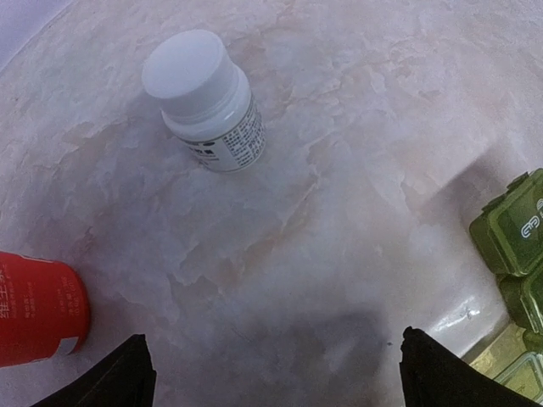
Suppose the red bottle at (x=35, y=309) is centered in the frame; which way should the camera turn to center the small white-capped bottle at (x=206, y=100) instead, left or right?
Answer: right
Does a push to the left in the image carry the red bottle at (x=35, y=309) away from or toward the small white-capped bottle at (x=206, y=100)?
Answer: away from
